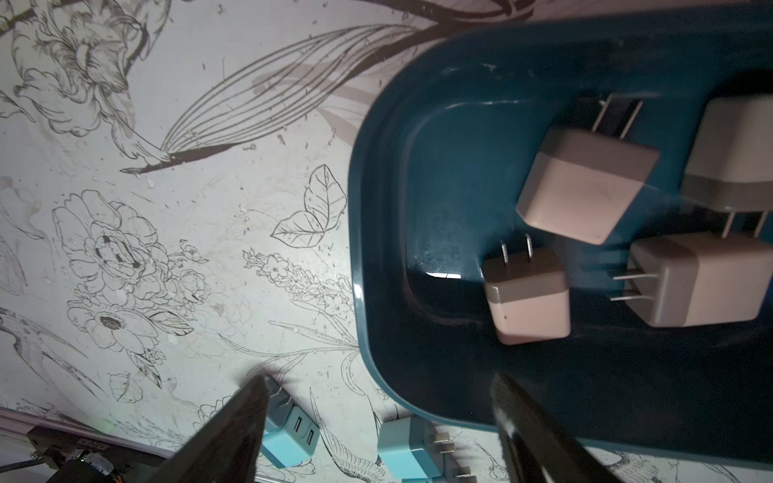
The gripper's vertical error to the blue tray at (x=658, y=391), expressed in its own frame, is 5.1 cm down.
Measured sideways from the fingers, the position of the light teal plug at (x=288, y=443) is 8.4 cm to the left.
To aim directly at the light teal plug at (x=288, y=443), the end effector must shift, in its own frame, down.
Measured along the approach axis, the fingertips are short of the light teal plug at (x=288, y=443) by 7.7 cm.
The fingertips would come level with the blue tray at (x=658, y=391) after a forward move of 3.8 cm.
